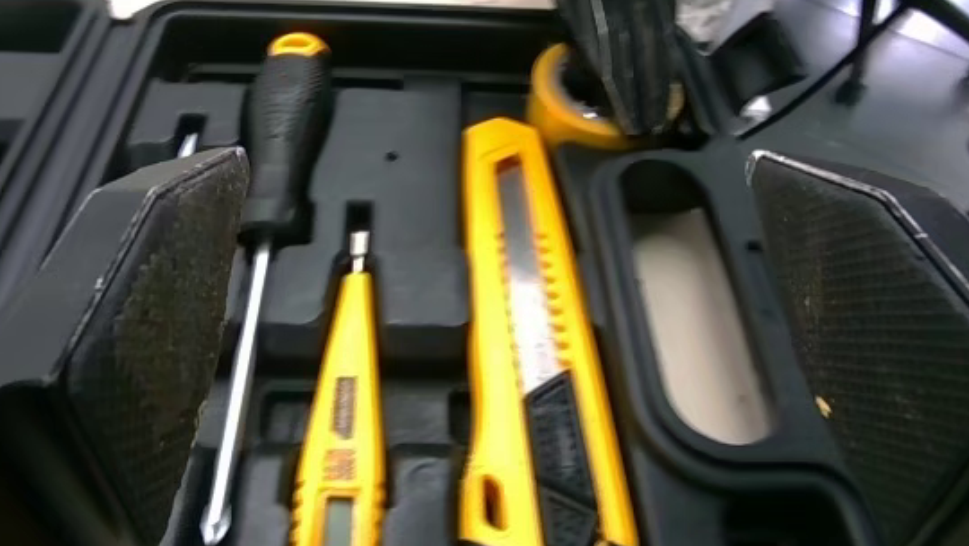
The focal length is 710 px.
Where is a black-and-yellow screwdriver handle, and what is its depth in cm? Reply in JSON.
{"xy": [343, 453], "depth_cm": 15.5}
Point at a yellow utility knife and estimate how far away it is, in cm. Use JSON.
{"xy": [546, 509], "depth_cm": 14.8}
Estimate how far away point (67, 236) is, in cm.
6.6
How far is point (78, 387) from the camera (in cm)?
5.6
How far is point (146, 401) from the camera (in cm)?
6.7
